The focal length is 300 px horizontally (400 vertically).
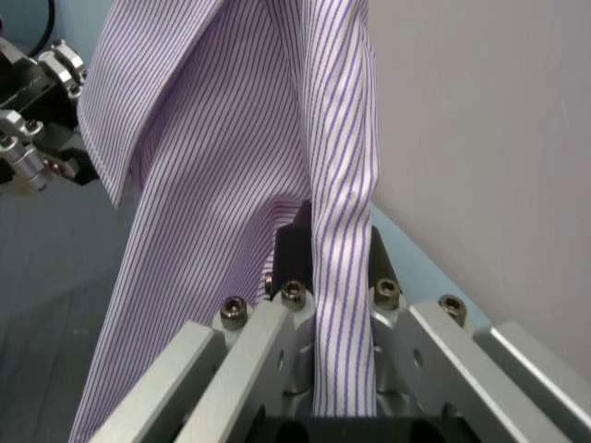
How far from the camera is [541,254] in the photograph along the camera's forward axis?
43.0 centimetres

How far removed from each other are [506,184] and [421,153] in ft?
0.424

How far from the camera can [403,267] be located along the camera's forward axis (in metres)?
0.526

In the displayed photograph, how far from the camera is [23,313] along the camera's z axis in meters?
0.553

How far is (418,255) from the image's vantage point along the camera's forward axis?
54.2cm

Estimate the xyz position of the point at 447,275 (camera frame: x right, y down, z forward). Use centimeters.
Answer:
(27.2, 6.9, 52.6)

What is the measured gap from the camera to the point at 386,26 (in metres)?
0.507

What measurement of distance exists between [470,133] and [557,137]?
0.103 metres

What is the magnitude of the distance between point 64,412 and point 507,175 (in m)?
0.743

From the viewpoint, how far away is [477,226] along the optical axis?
47.9 cm

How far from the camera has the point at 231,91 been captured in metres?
0.152

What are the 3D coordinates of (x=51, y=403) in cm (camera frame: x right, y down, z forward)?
(-39.2, 21.9, 48.0)

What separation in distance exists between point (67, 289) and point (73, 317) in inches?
2.27

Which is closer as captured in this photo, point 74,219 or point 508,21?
point 508,21

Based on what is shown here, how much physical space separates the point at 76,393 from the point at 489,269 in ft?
2.291

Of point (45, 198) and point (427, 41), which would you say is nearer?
point (427, 41)

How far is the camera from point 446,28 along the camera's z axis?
452 mm

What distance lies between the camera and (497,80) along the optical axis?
0.425m

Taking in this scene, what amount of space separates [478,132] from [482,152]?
24mm

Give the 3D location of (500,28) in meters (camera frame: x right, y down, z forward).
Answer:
(0.287, -0.203, 0.411)
